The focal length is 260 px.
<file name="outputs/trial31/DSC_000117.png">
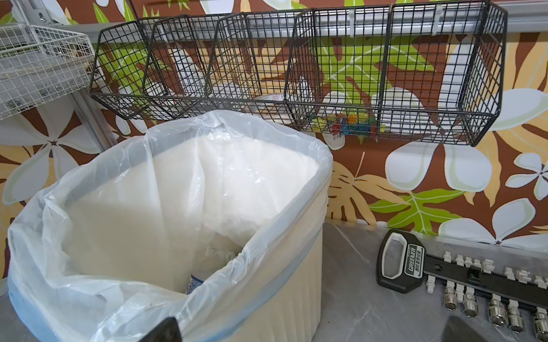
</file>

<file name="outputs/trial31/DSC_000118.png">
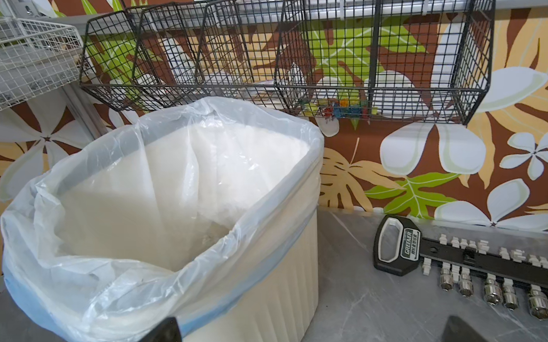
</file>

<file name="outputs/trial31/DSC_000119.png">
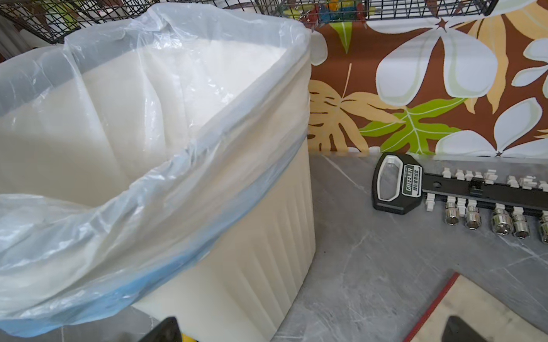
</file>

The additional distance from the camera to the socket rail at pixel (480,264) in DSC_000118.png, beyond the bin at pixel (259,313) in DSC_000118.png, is 154 millimeters.
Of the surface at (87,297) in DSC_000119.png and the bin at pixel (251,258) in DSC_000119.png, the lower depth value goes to the surface at (87,297) in DSC_000119.png.
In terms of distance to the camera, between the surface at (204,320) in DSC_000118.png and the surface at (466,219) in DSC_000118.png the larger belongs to the surface at (466,219) in DSC_000118.png.
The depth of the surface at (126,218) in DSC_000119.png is 111 millimeters.
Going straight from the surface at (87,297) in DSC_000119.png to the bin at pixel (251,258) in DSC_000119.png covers 107 millimeters.
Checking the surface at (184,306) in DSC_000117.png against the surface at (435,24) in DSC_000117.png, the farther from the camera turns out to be the surface at (435,24) in DSC_000117.png.
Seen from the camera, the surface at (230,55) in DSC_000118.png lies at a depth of 515 millimeters.
